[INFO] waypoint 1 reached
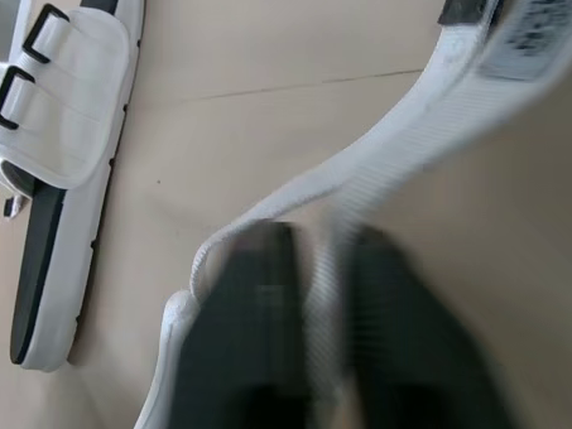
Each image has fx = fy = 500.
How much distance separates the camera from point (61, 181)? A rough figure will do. approximately 28 centimetres
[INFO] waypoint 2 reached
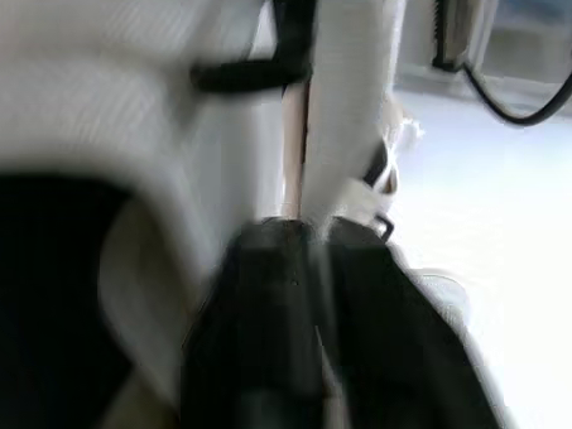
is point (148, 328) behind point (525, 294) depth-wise no
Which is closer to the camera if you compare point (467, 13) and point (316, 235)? point (316, 235)
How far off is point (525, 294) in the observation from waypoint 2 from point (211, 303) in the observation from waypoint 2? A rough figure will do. approximately 90 centimetres
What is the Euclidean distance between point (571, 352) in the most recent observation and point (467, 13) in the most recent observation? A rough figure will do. approximately 78 centimetres
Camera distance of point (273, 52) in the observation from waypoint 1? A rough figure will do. approximately 17 centimetres
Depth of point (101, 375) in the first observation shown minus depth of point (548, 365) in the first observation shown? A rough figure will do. approximately 17 centimetres
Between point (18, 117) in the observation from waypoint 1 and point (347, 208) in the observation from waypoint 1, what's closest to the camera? point (347, 208) in the observation from waypoint 1
